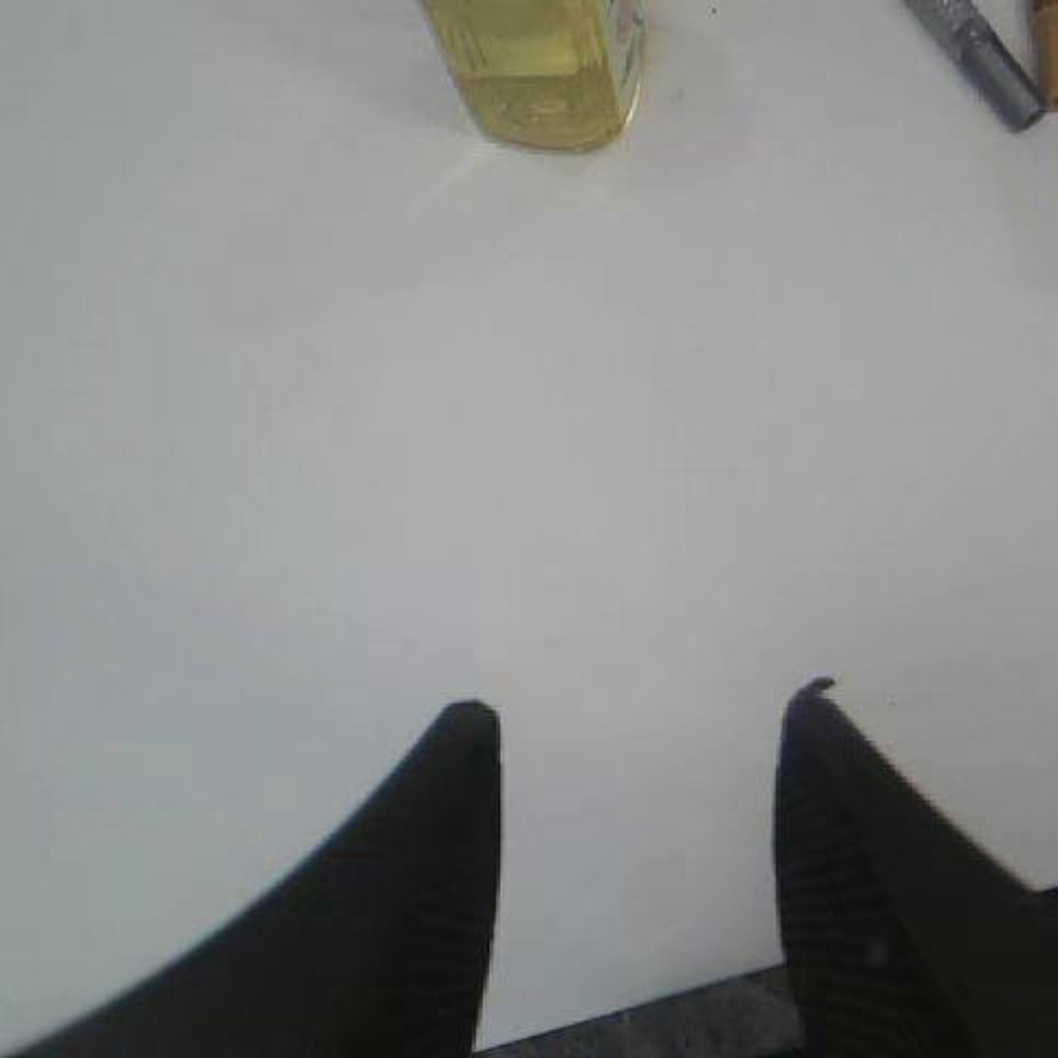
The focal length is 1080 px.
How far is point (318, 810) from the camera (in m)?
0.360
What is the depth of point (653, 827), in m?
0.348
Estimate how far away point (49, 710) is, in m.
0.375
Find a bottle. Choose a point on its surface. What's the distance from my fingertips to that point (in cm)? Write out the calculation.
Where the fingertips would meet: pixel (636, 777), depth: about 12.0 cm
Bottle: pixel (538, 67), depth: about 34.9 cm
Forward = object depth - fingertip depth = 34.9 - 12.0 = 22.9 cm
Right of the fingertips: about -2.7 cm
Down from the fingertips: about -16.8 cm
Straight-line distance = sqrt(forward^2 + right^2 + down^2) = sqrt(22.9^2 + (-2.7)^2 + (-16.8)^2) = 28.5 cm
